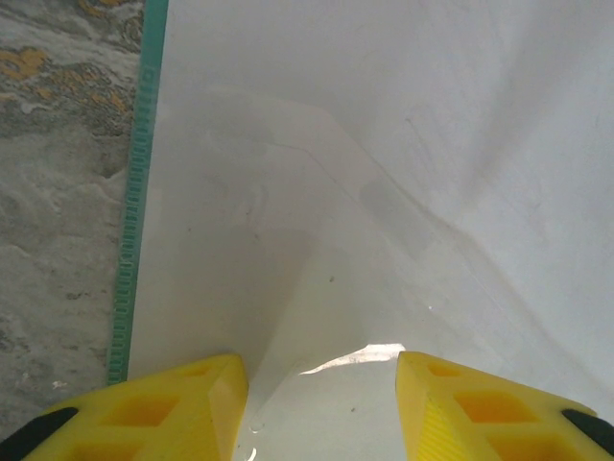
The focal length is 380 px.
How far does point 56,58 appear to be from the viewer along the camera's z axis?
0.226 feet

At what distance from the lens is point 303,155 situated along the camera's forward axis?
3.41 inches

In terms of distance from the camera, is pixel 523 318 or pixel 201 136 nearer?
pixel 201 136

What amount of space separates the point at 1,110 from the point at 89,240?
2.8 cm

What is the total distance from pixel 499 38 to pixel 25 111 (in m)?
0.110

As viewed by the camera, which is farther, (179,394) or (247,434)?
(247,434)

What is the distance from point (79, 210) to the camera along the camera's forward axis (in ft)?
0.244

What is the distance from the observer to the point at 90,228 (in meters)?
0.076

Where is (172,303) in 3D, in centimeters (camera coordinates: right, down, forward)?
(-3.1, 1.6, 8.3)

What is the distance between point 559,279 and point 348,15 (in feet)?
0.341

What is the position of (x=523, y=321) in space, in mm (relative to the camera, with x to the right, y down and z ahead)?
(68, 29, 120)

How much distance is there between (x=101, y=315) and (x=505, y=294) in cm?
11.0

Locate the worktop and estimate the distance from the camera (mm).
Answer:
(58, 191), 73 mm

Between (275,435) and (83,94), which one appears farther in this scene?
(275,435)

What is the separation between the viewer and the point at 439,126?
0.318 ft

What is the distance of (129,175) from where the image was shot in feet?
0.250

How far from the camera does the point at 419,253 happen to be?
10.2 centimetres

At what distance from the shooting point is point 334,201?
0.299ft
